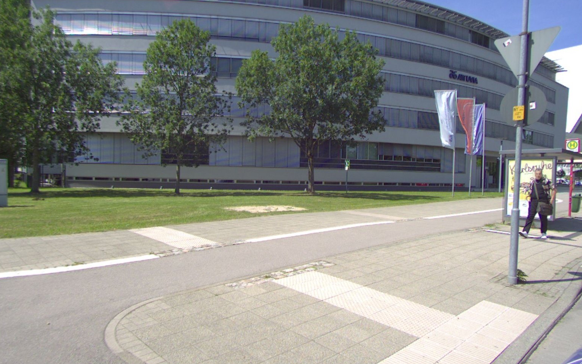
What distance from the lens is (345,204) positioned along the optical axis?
16928 millimetres

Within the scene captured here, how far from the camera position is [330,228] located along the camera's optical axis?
9780mm

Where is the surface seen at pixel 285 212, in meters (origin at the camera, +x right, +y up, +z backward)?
(-0.19, -0.99, -12.69)

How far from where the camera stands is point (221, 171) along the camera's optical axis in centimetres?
3336

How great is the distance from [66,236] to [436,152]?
3970 centimetres

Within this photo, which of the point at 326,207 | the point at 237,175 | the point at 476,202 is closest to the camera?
the point at 326,207

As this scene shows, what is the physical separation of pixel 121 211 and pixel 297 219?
5398mm

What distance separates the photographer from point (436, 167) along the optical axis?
1635 inches

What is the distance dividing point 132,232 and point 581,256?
9049 millimetres

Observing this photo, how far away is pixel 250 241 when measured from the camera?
771 centimetres

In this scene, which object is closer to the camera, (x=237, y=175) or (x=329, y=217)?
(x=329, y=217)

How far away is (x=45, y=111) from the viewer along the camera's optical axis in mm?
25957

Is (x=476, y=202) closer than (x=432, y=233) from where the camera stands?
No

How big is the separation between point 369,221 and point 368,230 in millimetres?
1692

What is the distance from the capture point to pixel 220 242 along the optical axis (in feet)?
24.3

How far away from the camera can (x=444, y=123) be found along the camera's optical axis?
86.0ft

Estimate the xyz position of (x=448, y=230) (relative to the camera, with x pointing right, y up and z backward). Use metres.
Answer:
(4.16, -1.23, -10.29)

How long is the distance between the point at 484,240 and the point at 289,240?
176 inches

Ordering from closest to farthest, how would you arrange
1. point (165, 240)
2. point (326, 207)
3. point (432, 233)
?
point (165, 240)
point (432, 233)
point (326, 207)

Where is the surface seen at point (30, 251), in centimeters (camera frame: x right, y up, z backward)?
(-450, -115, -620)

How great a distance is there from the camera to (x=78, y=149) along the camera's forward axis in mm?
25872

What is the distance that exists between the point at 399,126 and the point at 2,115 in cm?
3231

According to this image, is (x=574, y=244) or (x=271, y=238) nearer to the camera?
(x=271, y=238)
